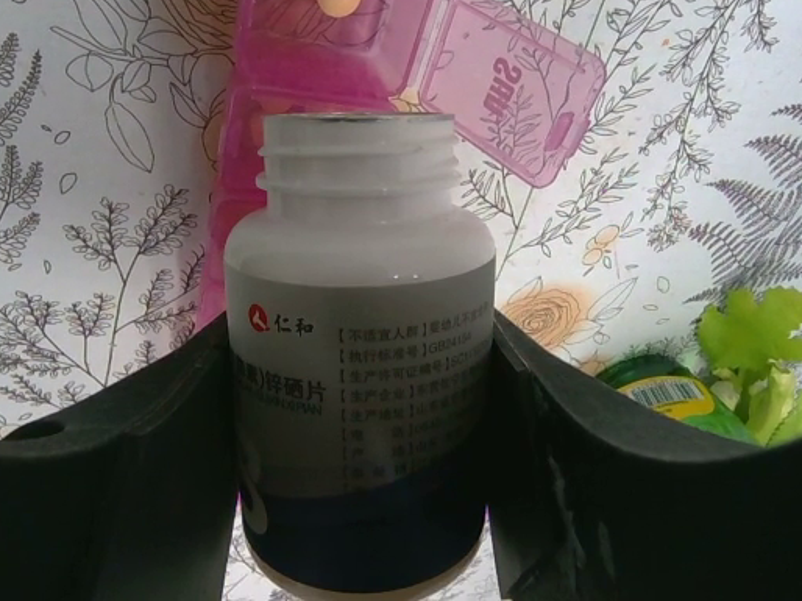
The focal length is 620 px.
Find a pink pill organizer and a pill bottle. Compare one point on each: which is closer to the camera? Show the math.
Pink pill organizer: pixel (520, 86), depth ≈ 11.8 cm
Pill bottle: pixel (361, 277), depth ≈ 9.2 cm
Comparison: 9.2 < 11.8
Closer to the camera: pill bottle
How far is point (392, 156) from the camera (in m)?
0.095
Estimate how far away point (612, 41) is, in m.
0.169
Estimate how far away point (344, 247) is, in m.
0.094
